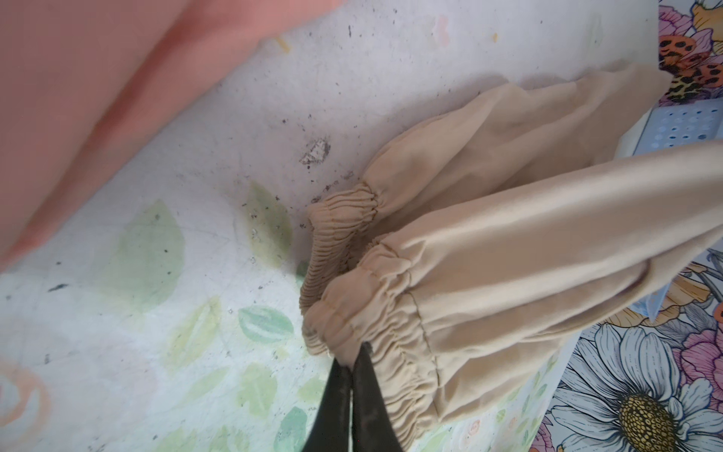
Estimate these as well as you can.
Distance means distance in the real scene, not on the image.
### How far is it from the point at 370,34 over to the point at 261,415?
Roughly 0.218 metres

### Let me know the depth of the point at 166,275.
Roughly 0.113 metres

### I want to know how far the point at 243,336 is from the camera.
Roughly 0.139 metres

